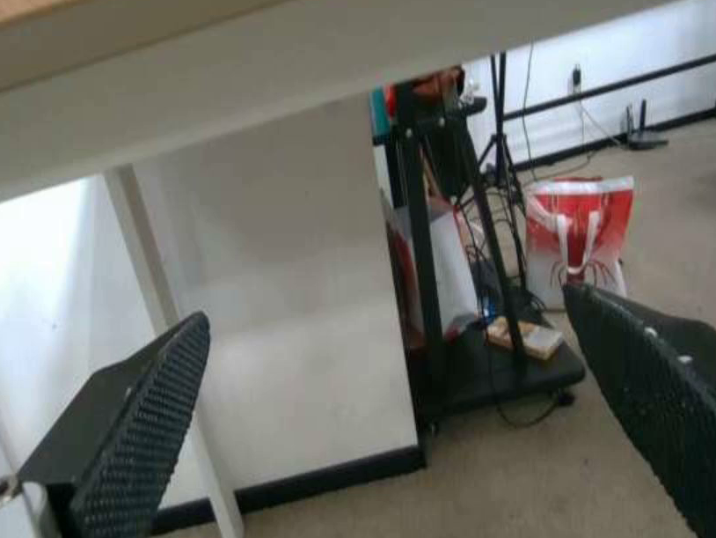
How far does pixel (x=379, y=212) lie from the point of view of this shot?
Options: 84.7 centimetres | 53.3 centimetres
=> 84.7 centimetres
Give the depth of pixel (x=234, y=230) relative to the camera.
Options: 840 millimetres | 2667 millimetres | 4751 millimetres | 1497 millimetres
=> 840 millimetres
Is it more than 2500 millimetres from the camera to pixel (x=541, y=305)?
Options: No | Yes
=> No
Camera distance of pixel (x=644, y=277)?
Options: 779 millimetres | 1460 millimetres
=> 1460 millimetres
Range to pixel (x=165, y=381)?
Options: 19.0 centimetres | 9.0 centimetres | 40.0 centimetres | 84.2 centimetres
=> 9.0 centimetres
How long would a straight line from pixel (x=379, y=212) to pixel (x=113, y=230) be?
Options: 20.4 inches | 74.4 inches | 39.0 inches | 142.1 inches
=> 20.4 inches
